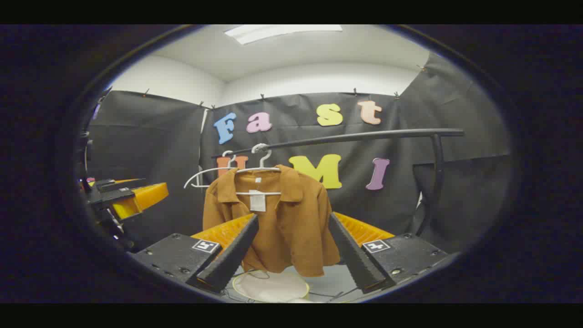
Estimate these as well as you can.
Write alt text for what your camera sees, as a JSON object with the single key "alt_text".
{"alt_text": "Fisheye view of a brown collared garment between two gripper fingers, with colourful letters on a black backdrop behind it."}
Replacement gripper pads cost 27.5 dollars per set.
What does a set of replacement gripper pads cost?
27.5 dollars
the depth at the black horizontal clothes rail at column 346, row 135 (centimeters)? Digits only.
24.0
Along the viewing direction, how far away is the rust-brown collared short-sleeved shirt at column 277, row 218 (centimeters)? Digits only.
44.8
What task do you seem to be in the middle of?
I seem to be handling a piece of clothing on a hanger at a clothes rail, either hanging it up or taking it down.
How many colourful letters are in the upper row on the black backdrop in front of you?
There are four letters in the upper row.
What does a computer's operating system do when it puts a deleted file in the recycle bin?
It keeps the file stored so that it can be restored until the bin is emptied.
